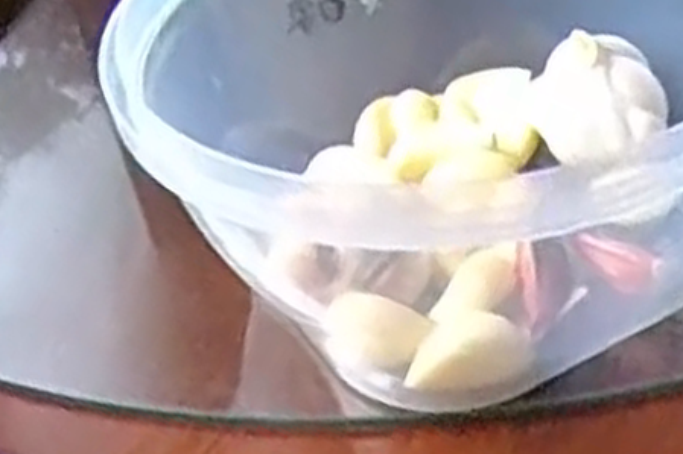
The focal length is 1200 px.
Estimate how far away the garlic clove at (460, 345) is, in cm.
27.6
